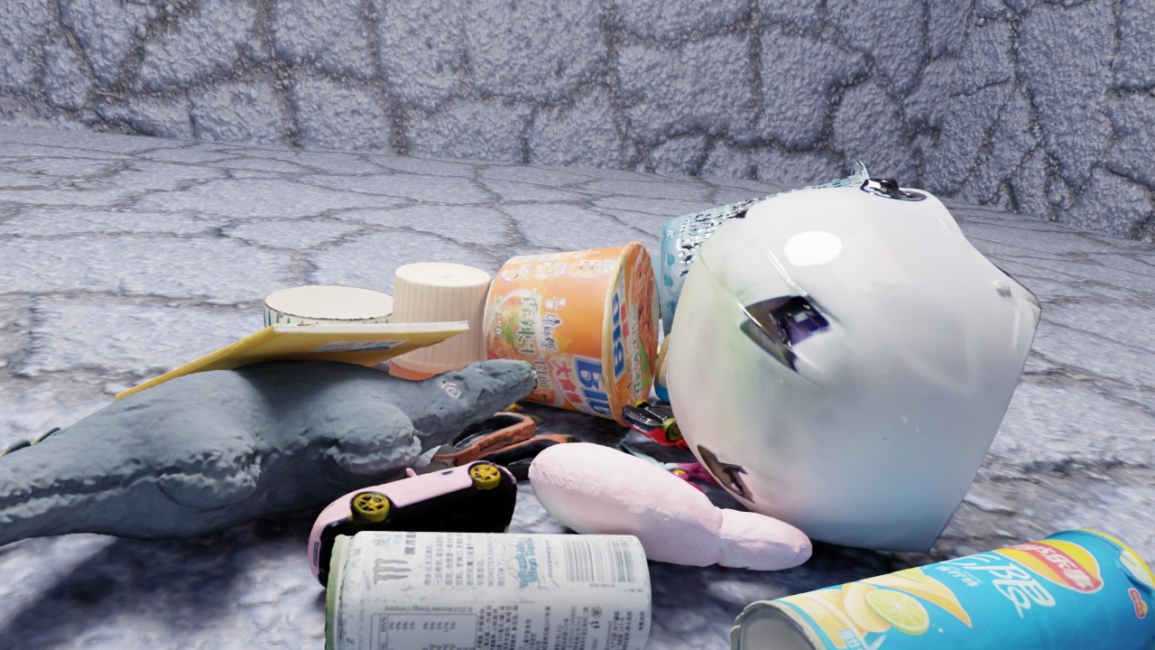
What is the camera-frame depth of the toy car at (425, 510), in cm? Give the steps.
Edges: (308, 547), (516, 485)
True size across the view ~ 11.9 cm
Size in the image = sqrt((516 - 308)**2 + (547 - 485)**2) = 217 px
Focal length ~ 830 px
Distance = focal length * true size / size in the image = 830 * 11.9 / 217 = 45.5 cm
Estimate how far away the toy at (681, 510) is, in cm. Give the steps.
Edges: (531, 463), (799, 565)
True size across the view ~ 16.2 cm
Size in the image = sqrt((799 - 531)**2 + (565 - 463)**2) = 287 px
Distance = focal length * true size / size in the image = 830 * 16.2 / 287 = 46.9 cm
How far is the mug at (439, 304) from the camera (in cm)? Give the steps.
Edges: (426, 262), (426, 379)
True size across the view ~ 9.9 cm
Size in the image = 379 - 262 = 117 px
Distance = focal length * true size / size in the image = 830 * 9.9 / 117 = 70.2 cm
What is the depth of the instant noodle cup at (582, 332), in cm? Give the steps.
Edges: (619, 246), (619, 423)
True size across the view ~ 14.8 cm
Size in the image = 423 - 246 = 177 px
Distance = focal length * true size / size in the image = 830 * 14.8 / 177 = 69.4 cm
